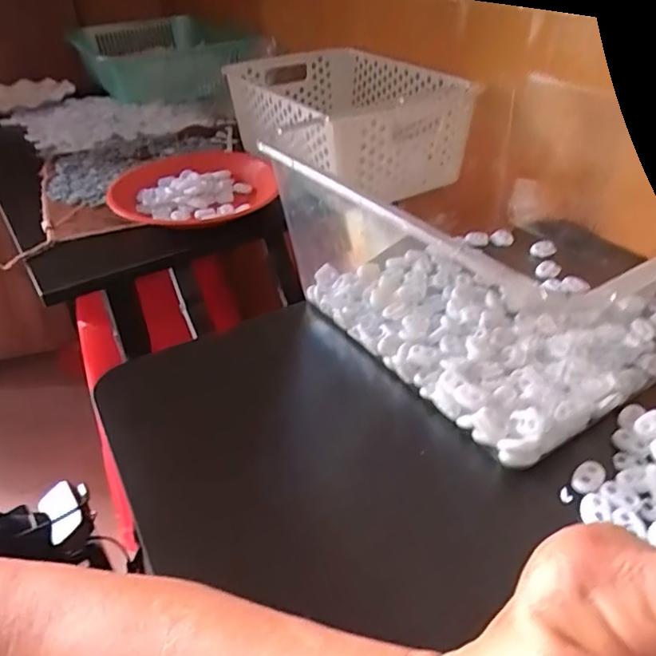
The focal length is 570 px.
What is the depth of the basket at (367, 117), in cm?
76.1
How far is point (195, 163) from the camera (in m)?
0.675
